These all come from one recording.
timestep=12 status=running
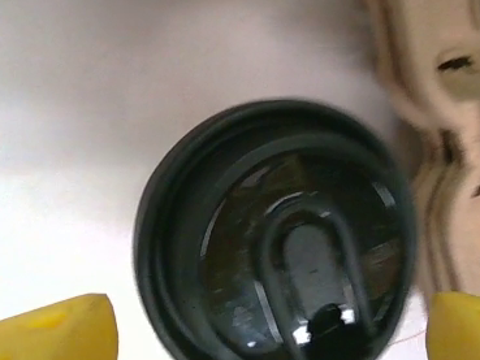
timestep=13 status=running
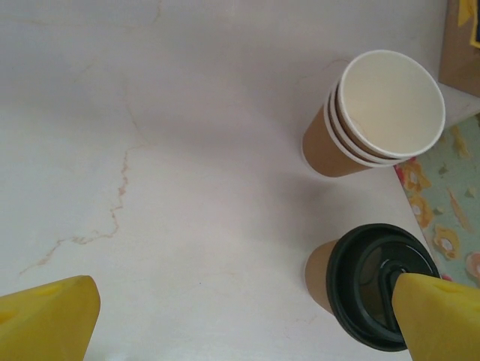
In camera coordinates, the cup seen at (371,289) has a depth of 20cm.
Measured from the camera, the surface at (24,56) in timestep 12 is 21cm away.
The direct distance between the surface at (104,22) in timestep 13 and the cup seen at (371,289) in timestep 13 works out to 37cm.
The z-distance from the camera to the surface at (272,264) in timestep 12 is 14cm.
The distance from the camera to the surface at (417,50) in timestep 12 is 18cm.
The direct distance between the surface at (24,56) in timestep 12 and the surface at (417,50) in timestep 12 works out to 16cm.
